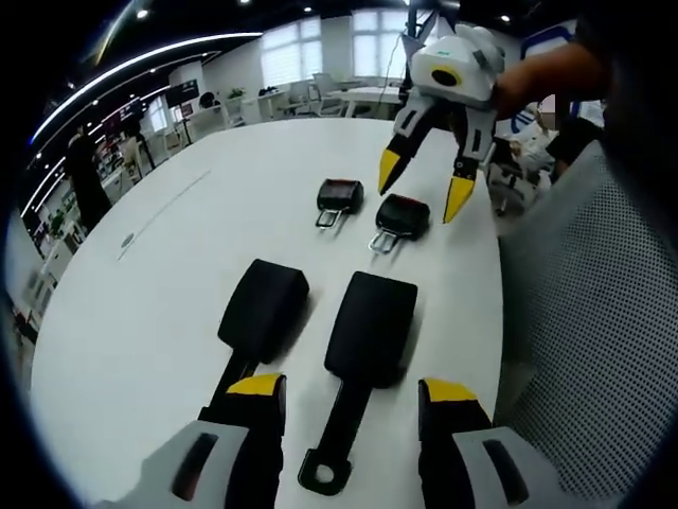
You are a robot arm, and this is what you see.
Taking depth into account, pixel (270, 251) and pixel (324, 197) are 8.9 cm apart.
Taking depth into account, pixel (474, 148) and pixel (212, 295) are 29.2 cm apart.
Taking depth into account, pixel (265, 106) and pixel (489, 362) are 371.9 cm apart.
The estimated depth of pixel (324, 197) from the camera is 25.3 cm.
